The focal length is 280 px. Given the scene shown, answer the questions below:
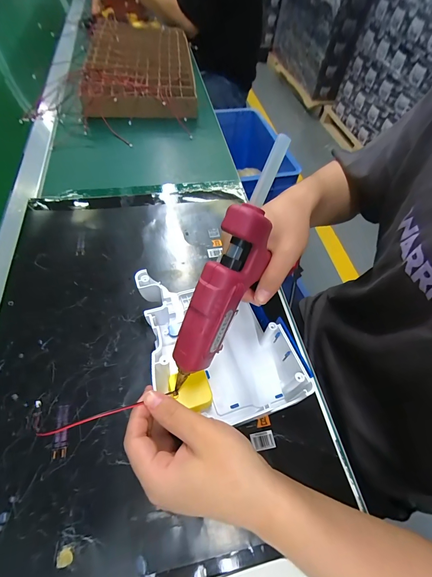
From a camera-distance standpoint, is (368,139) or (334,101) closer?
(368,139)

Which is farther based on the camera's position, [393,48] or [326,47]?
[326,47]

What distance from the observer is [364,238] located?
20.03 inches

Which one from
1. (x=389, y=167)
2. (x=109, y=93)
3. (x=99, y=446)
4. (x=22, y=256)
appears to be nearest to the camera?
(x=99, y=446)

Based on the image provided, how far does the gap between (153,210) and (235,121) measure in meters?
0.761

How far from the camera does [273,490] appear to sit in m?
0.189

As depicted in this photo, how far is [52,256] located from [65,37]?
99.9cm

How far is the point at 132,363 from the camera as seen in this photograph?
1.044ft

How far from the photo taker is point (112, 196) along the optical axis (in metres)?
0.485

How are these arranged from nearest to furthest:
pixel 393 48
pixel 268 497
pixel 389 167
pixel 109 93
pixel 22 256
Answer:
pixel 268 497, pixel 389 167, pixel 22 256, pixel 109 93, pixel 393 48

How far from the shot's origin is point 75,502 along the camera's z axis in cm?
24.5

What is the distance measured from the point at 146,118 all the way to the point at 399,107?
160.6cm

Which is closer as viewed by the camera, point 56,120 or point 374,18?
point 56,120

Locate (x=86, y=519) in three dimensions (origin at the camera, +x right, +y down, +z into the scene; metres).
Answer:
(-0.111, 0.198, 0.239)

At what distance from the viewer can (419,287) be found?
244mm

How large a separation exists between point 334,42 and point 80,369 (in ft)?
8.146

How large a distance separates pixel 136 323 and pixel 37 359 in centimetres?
11.4

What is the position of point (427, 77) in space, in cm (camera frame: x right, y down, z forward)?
(103.6, -102.9, 136.4)

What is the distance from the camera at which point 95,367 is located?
31.2cm

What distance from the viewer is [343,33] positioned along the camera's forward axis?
1.797 m

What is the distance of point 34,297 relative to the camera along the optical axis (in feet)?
1.164

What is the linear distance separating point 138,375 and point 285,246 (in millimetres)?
210

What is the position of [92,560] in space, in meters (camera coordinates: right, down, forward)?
(-0.100, 0.219, 0.224)
